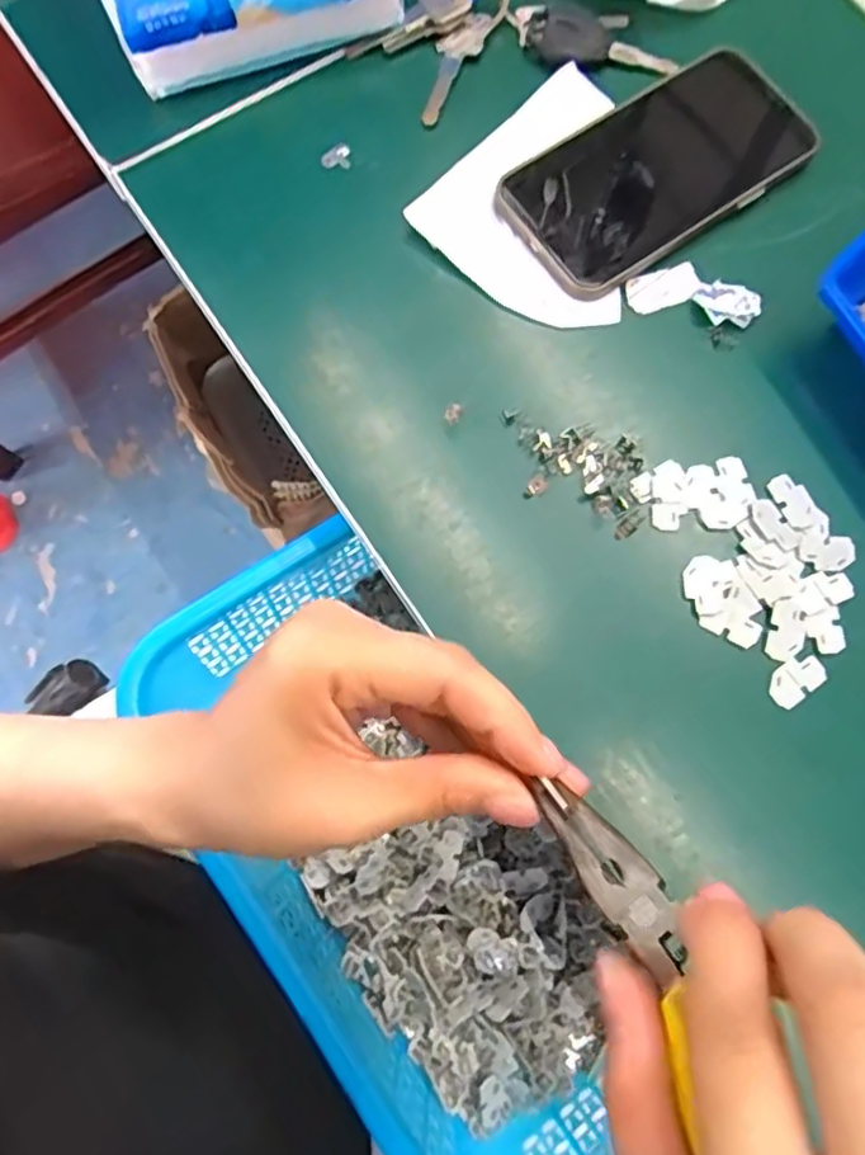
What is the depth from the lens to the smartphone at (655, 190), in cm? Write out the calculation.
Edges: (531, 251), (785, 96)
Real size parallel to the image plane ≈ 14.9 cm
Size in pixels = √((785 - 531)² + (251 - 96)²) = 298 px
Focal length ≈ 760 px
Distance = focal length · real size / size in pixels = 760 · 14.9 / 298 = 38.0 cm
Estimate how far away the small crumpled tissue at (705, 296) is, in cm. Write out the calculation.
Edges: (625, 286), (762, 307)
Real size parallel to the image plane ≈ 6.7 cm
Size in pixels = √((762 - 625)² + (307 - 286)²) = 139 px
Distance = focal length · real size / size in pixels = 760 · 6.7 / 139 = 36.6 cm
